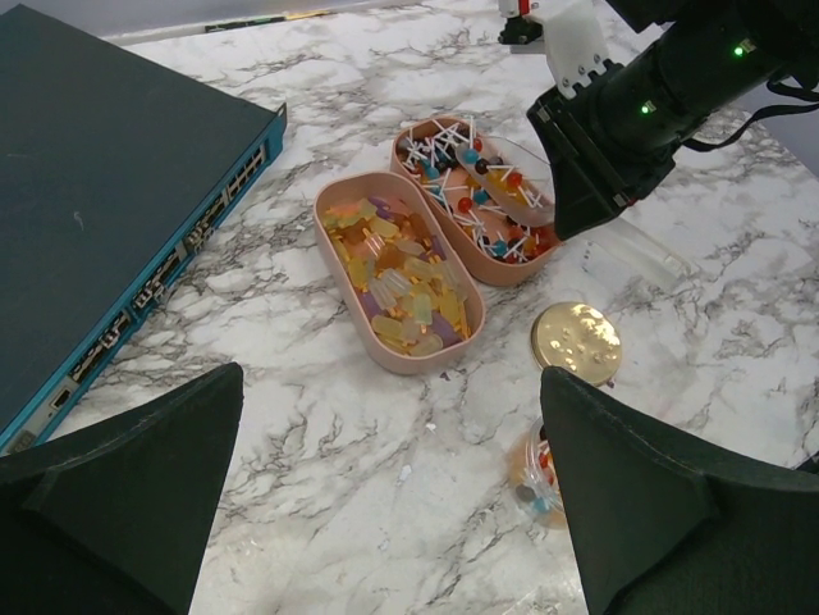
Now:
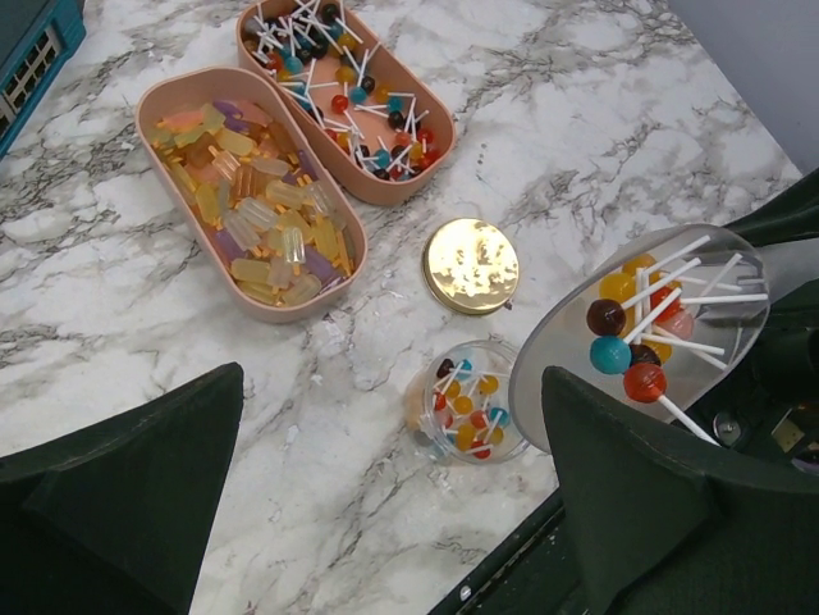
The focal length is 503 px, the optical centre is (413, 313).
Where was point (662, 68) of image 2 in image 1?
[764, 185]
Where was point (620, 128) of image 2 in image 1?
[722, 235]
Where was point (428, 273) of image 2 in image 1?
[535, 346]
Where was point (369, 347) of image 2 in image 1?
[478, 406]
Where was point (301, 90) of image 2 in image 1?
[437, 191]
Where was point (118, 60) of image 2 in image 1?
[301, 168]
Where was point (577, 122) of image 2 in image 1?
[679, 228]
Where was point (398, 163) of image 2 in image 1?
[514, 251]
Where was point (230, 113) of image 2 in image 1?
[381, 206]
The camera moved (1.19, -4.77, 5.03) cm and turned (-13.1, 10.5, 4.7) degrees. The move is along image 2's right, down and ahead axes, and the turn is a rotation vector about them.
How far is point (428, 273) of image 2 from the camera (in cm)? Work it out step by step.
Same point in image 1: (535, 346)
Lens distortion: small
With the camera's turn undone = (535, 346) rotated by (13.1, -10.5, -4.7) degrees = (439, 224)
Shift in y = 224 − 273 = -49 px
Pixels from centre = 224 − 313 = -89 px
Depth = (focal length × move down − pixels from centre × move ahead) / shift = (503 × (-4.77) − (-89) × 5.03) / (-49) = (-2399.31 − (-447.67)) / (-49) = -1951.64 / (-49) = 39.8 cm
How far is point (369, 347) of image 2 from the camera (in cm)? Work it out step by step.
Same point in image 1: (478, 406)
Lens distortion: small
With the camera's turn undone = (478, 406) rotated by (13.1, -10.5, -4.7) degrees = (387, 288)
Shift in y = 288 − 347 = -59 px
Pixels from centre = 288 − 313 = -25 px
Depth = (focal length × move down − pixels from centre × move ahead) / shift = (503 × (-4.77) − (-25) × 5.03) / (-59) = (-2399.31 − (-125.75)) / (-59) = -2273.56 / (-59) = 38.5 cm
